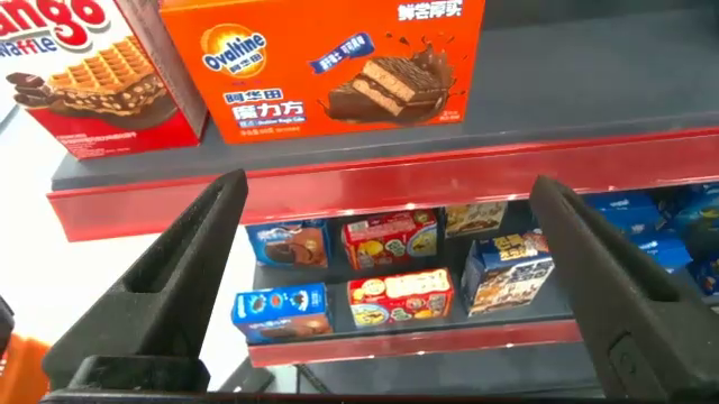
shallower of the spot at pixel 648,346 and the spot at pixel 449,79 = spot at pixel 648,346
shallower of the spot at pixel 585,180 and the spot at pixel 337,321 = spot at pixel 585,180
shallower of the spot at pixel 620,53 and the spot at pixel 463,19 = spot at pixel 463,19
